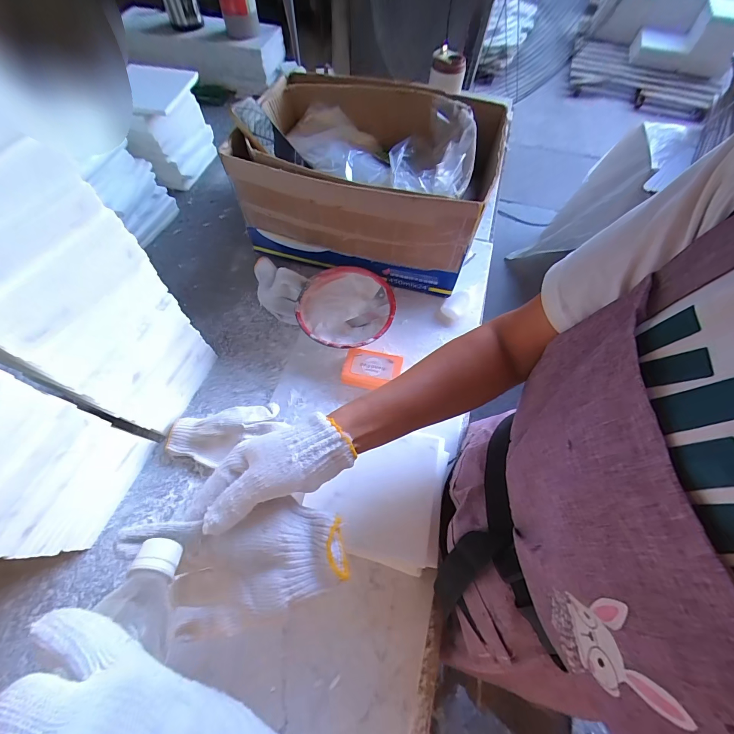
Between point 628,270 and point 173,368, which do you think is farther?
point 173,368

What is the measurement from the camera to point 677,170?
3.630 feet

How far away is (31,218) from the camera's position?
276 millimetres

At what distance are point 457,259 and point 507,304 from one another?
1082 mm

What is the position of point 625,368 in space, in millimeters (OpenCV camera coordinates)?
(131, 1, 171)

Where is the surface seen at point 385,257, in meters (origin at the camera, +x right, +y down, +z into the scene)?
(0.032, -0.189, 0.581)

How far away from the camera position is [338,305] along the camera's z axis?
1.947 ft

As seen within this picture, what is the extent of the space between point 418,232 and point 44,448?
0.527 m

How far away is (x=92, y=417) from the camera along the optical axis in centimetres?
39.3

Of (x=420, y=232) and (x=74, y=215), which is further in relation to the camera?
(x=420, y=232)

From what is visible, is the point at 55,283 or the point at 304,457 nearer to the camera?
the point at 304,457

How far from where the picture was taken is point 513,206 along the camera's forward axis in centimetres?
172.8

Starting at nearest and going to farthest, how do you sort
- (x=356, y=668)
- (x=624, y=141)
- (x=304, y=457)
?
(x=304, y=457) → (x=356, y=668) → (x=624, y=141)

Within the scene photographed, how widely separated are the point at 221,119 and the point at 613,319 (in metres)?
1.051

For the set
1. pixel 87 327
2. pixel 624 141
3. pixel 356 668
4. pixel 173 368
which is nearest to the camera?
pixel 87 327

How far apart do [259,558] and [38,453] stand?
26.2cm

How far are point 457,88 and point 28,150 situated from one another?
0.789m

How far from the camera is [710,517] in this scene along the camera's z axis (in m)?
0.133

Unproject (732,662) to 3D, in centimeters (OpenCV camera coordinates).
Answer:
(13.5, 11.0, 12.5)

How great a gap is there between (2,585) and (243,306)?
504 mm

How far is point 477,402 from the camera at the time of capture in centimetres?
34.2

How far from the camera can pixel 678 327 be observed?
0.163 meters

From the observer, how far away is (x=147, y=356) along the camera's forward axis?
444 millimetres
